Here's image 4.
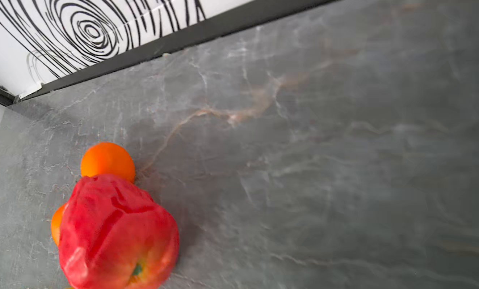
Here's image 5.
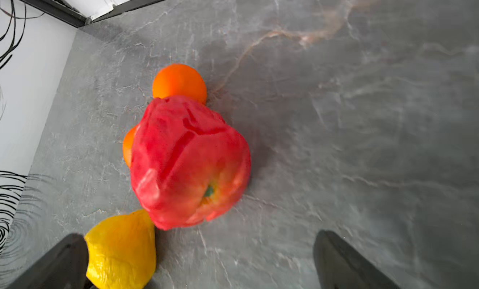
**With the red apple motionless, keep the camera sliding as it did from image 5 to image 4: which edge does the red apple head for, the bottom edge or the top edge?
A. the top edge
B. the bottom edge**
B

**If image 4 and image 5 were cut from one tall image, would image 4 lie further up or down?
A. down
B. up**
B

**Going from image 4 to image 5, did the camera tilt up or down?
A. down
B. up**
A

